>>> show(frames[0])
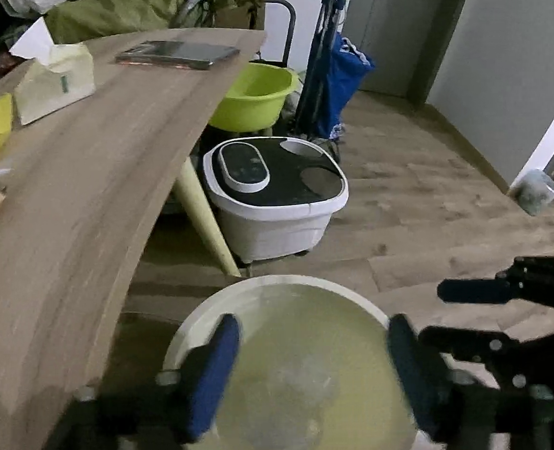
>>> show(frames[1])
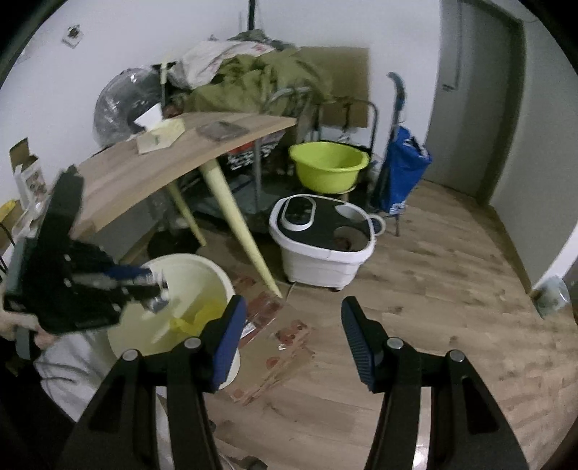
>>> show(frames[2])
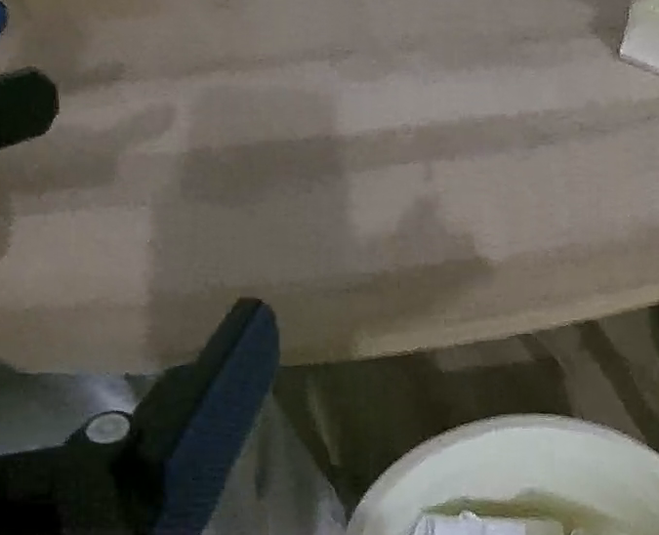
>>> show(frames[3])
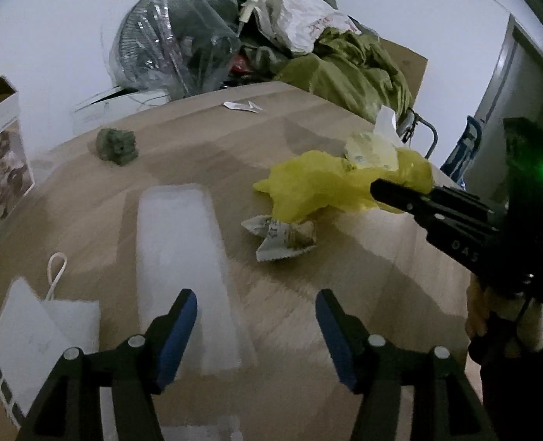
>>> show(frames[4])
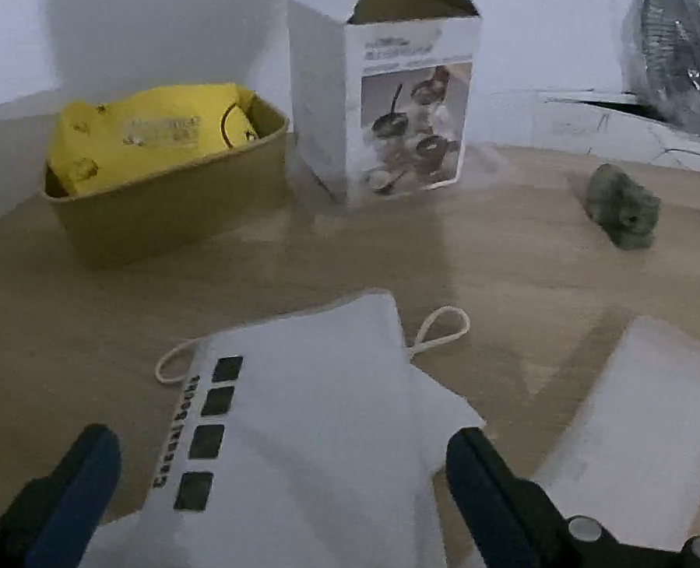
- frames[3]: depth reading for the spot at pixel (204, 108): 0.385 m.
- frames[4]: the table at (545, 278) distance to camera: 0.256 m.
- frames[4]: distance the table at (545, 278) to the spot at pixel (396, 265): 0.086 m.
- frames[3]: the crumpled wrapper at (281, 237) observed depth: 0.177 m.
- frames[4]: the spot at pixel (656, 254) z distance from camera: 0.269 m.
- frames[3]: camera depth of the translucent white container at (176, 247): 0.158 m.
